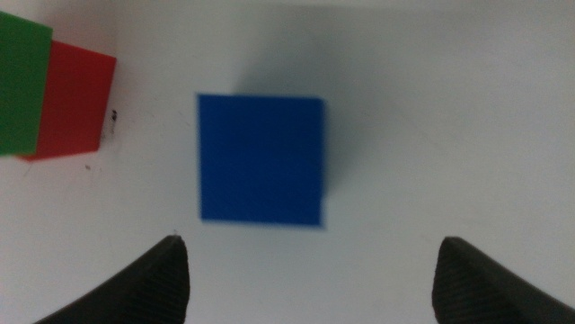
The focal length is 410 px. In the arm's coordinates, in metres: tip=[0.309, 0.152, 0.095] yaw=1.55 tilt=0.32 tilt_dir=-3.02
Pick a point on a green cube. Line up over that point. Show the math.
Green cube: pixel (24, 35)
Spot straight below the gripper: (307, 219)
Gap right in the image ≈ -0.101 m
Gap up in the image ≈ 0.078 m
Image right, in the arm's axes = (cos(yaw), sin(yaw)) = (cos(1.55), sin(1.55)) = (0.021, 1.000)
Image up, in the arm's axes = (-sin(yaw), cos(yaw)) = (-1.000, 0.021)
Move = gap right × image right + gap up × image up = -0.101 × (0.021, 1.000) + 0.078 × (-1.000, 0.021) = (-0.080, -0.099) m
Target = tip + move = (0.309, 0.152) + (-0.080, -0.099) = (0.229, 0.053) m
Distance to move = √((-0.080)² + (-0.099)²) = 0.127 m
Lined up to begin with (within 0.02 m)? 0.127 ≥ 0.02, so no
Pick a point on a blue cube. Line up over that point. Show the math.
Blue cube: pixel (260, 130)
Spot straight below the gripper: (307, 219)
Gap right in the image ≈ -0.018 m
Gap up in the image ≈ 0.045 m
Image right, in the arm's axes = (cos(yaw), sin(yaw)) = (cos(1.55), sin(1.55)) = (0.021, 1.000)
Image up, in the arm's axes = (-sin(yaw), cos(yaw)) = (-1.000, 0.021)
Move = gap right × image right + gap up × image up = -0.018 × (0.021, 1.000) + 0.045 × (-1.000, 0.021) = (-0.045, -0.017) m
Target = tip + move = (0.309, 0.152) + (-0.045, -0.017) = (0.264, 0.135) m
Distance to move = √((-0.045)² + (-0.017)²) = 0.048 m
Lined up to begin with (within 0.02 m)? 0.048 ≥ 0.02, so no
